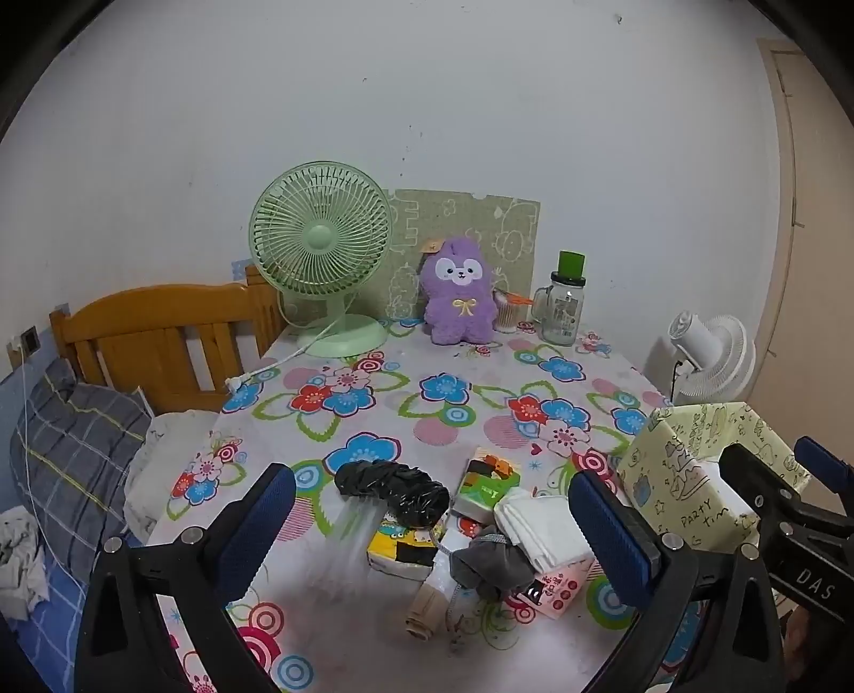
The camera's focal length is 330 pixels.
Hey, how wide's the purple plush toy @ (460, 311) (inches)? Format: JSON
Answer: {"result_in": 5}
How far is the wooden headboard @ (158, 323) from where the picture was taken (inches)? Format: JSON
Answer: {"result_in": 24}
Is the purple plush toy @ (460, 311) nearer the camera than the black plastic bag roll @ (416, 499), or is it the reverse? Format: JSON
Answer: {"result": "black plastic bag roll"}
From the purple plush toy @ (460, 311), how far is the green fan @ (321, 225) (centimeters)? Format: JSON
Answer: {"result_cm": 29}
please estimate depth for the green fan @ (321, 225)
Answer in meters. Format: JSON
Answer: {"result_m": 0.40}
